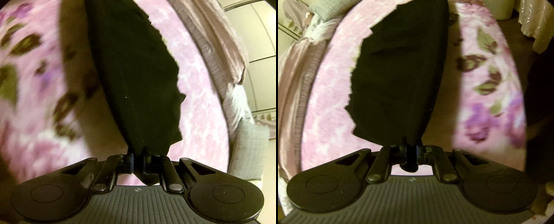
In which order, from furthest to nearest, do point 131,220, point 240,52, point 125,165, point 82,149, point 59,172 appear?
point 240,52
point 82,149
point 125,165
point 59,172
point 131,220

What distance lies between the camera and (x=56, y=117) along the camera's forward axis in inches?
6.52

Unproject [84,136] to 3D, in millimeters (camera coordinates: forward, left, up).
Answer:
(190, 87, -27)

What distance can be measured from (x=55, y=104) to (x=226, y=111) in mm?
763

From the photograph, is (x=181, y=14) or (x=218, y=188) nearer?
(x=218, y=188)

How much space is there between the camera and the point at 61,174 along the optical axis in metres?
0.061

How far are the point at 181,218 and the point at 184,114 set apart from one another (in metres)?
0.356

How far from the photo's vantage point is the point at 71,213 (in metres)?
0.037

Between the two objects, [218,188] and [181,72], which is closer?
[218,188]

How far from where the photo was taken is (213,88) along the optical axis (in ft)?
1.834

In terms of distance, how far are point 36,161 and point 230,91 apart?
2.461ft

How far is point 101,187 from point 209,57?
63.7 centimetres

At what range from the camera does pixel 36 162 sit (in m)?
0.136

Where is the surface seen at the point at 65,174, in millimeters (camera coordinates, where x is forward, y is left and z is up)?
(62, 44, -33)

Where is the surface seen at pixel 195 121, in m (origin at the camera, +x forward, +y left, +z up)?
(0.407, -0.191, -0.008)

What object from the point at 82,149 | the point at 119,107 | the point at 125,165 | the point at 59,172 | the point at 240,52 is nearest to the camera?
the point at 59,172

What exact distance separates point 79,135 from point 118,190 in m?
0.154

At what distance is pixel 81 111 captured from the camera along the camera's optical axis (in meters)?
0.191

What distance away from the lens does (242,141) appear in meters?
0.557

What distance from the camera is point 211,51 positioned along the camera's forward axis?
0.470 meters

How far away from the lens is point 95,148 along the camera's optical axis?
0.198 m

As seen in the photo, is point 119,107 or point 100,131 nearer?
point 119,107

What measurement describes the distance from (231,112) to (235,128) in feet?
0.417
